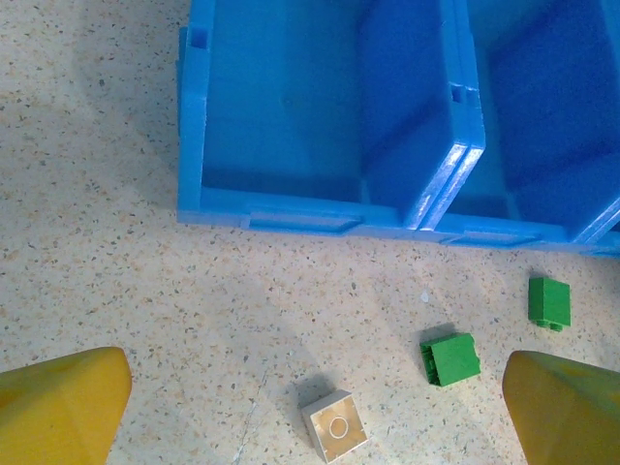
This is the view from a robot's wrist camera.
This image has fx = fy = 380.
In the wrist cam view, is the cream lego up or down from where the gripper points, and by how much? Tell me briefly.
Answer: Looks like 5.7 in down.
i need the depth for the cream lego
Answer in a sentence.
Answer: It's about 9.4 in away.
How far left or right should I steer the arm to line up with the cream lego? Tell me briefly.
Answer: From here, 0.5 in right.
